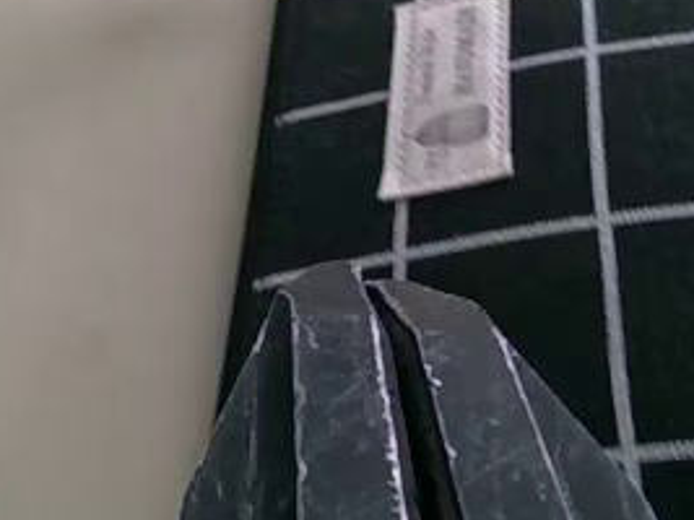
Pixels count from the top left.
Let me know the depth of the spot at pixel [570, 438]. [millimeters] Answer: 69
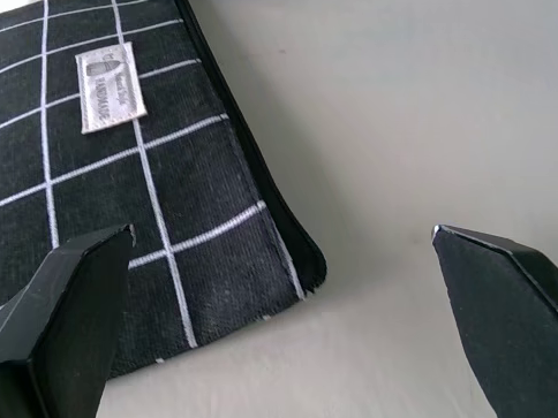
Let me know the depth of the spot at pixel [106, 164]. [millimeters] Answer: 163
